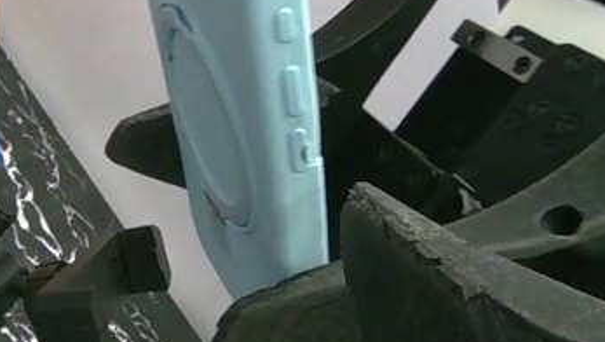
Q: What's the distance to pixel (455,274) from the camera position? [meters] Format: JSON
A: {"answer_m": 0.100}
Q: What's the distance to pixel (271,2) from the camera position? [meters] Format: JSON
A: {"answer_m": 0.127}
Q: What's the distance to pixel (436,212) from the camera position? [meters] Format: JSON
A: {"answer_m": 0.243}
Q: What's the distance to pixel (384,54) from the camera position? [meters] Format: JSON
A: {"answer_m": 0.258}
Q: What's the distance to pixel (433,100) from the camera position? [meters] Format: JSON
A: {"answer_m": 0.265}
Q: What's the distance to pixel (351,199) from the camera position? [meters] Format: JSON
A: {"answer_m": 0.145}
